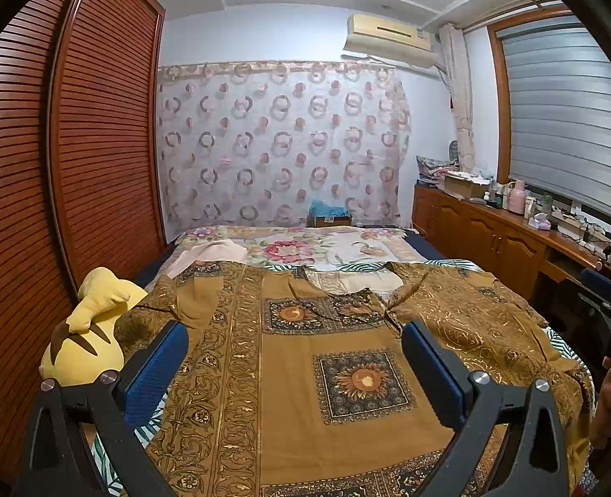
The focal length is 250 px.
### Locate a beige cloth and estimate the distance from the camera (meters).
<213, 255>, 0.444 meters

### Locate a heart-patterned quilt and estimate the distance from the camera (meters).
not in the image

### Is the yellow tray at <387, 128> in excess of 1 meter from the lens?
yellow tray not found

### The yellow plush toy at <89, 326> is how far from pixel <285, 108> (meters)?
2.032

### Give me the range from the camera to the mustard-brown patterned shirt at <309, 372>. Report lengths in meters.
0.264

